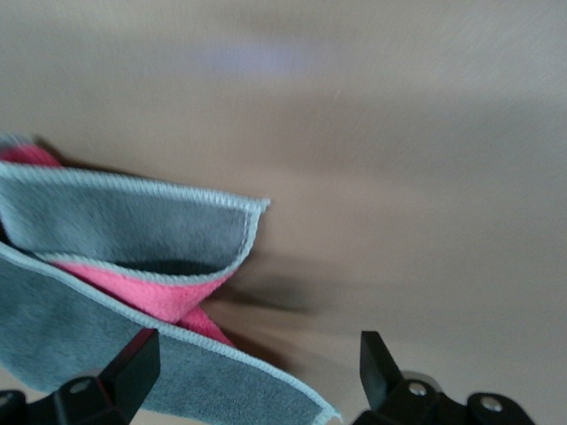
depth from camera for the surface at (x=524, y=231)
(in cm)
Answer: 16.4
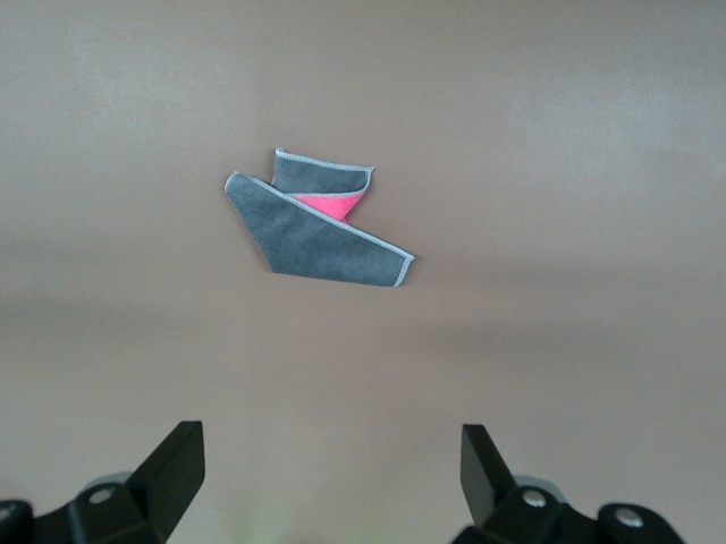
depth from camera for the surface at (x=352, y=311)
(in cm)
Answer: 56.5
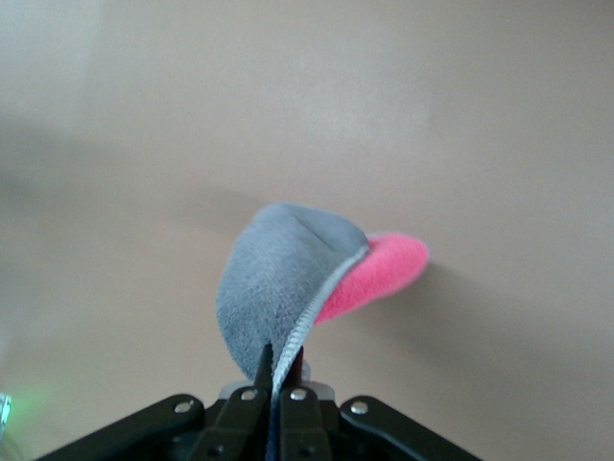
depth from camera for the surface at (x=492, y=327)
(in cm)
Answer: 42.7
